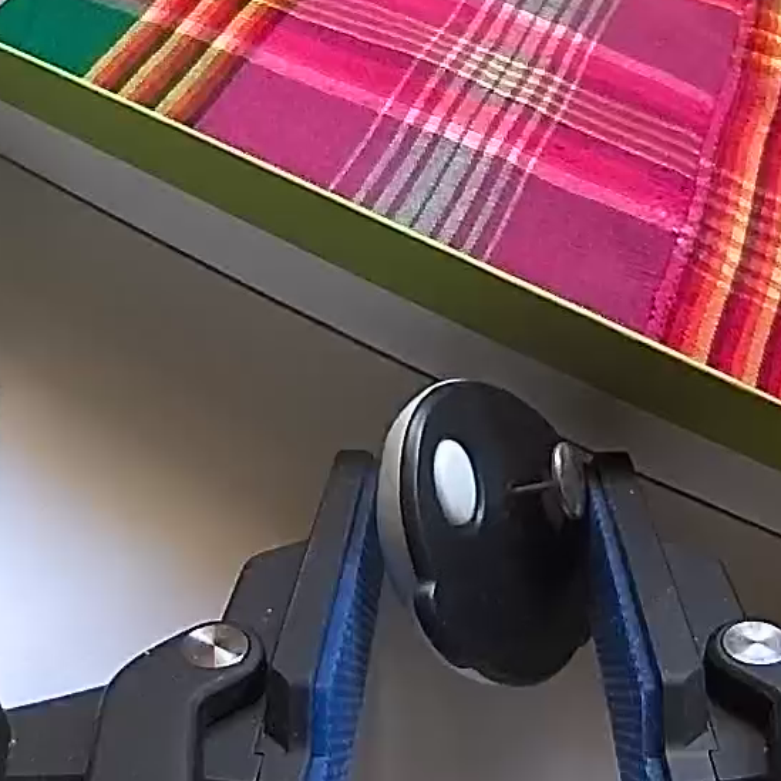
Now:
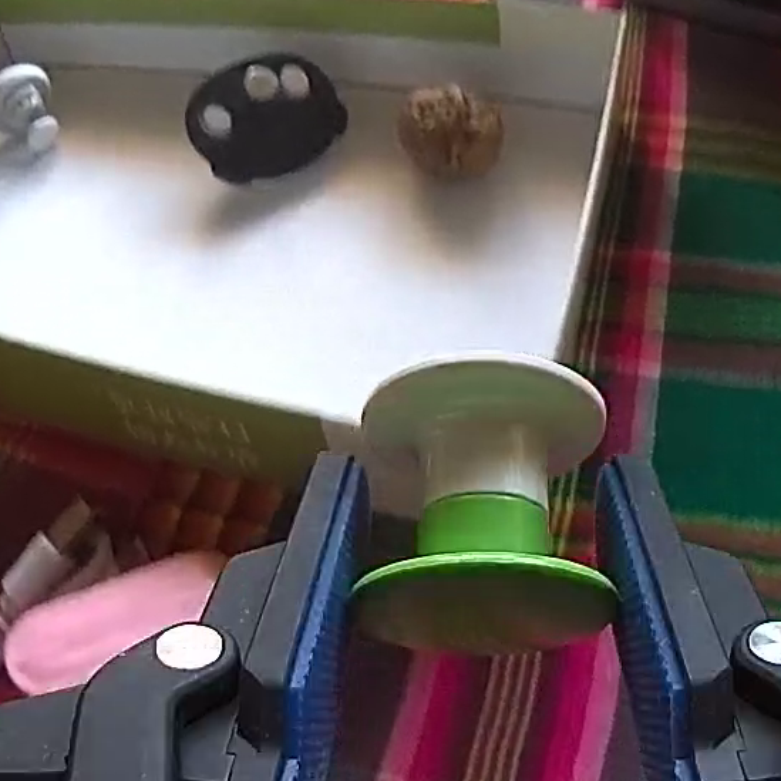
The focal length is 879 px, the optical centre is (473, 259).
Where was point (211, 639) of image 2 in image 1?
on the gripper
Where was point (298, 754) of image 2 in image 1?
on the gripper
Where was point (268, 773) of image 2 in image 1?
on the gripper
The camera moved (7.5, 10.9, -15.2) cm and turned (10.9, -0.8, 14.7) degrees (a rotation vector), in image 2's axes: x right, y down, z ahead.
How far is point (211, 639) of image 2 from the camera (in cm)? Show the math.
Same point in image 1: it moves with the camera, so can't triangulate
Estimated depth ≈ 7.7 cm
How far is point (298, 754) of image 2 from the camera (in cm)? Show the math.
Same point in image 1: it moves with the camera, so can't triangulate
Estimated depth ≈ 6.9 cm
